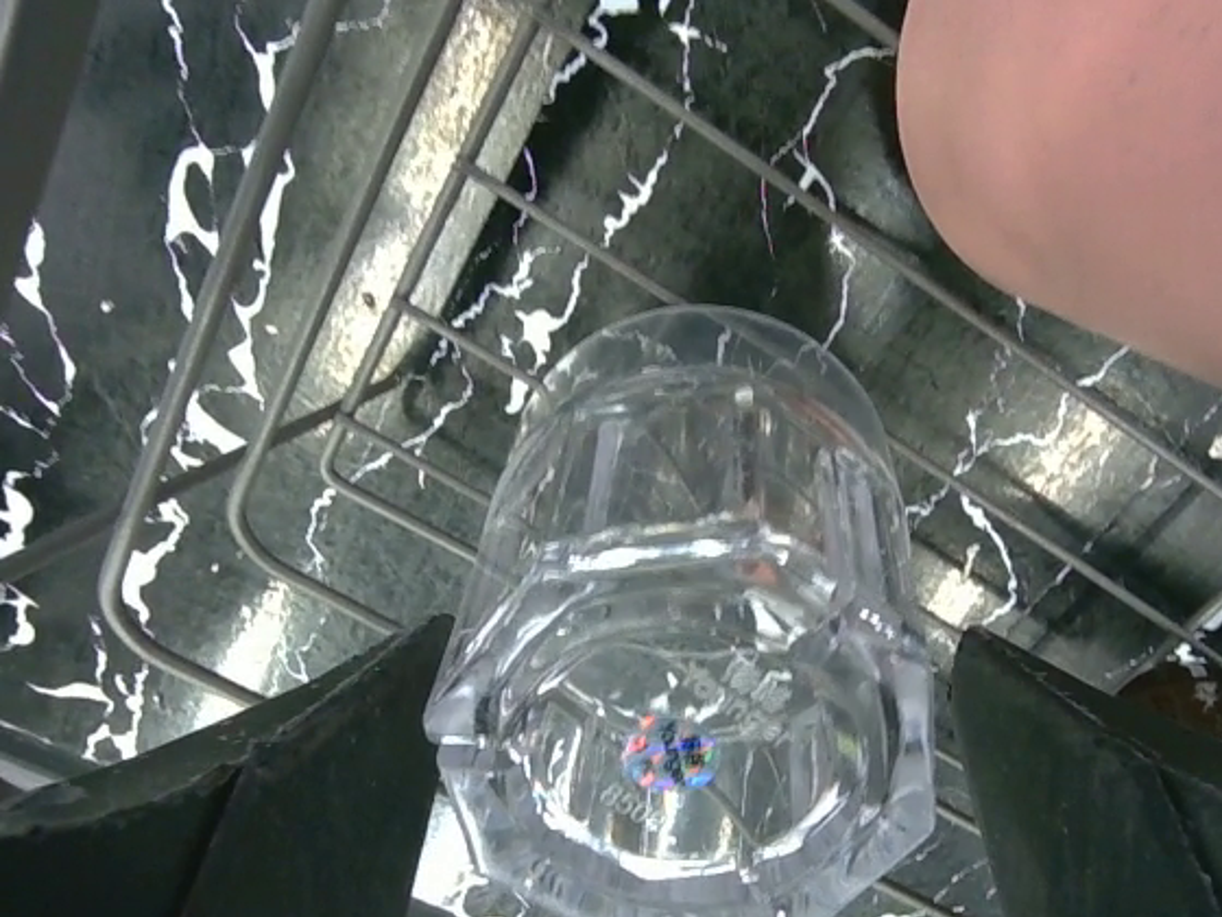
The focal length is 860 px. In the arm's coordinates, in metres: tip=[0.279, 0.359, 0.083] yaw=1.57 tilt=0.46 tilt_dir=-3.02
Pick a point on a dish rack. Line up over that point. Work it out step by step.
Dish rack: at (472, 175)
Spot straight below the gripper: (696, 644)
Error right in the picture ≈ -0.053 m
Error up in the picture ≈ 0.075 m
Picture right, in the arm's axes = (cos(yaw), sin(yaw)) = (cos(1.57), sin(1.57)) = (0.001, 1.000)
Picture up, in the arm's axes = (-sin(yaw), cos(yaw)) = (-1.000, 0.001)
Move = error right × picture right + error up × picture up = -0.053 × (0.001, 1.000) + 0.075 × (-1.000, 0.001) = (-0.075, -0.053) m
Goal = tip + move = (0.279, 0.359) + (-0.075, -0.053) = (0.204, 0.306) m
Distance to move = √((-0.075)² + (-0.053)²) = 0.092 m
Lined up to begin with (within 0.02 m)? 0.092 ≥ 0.02, so no
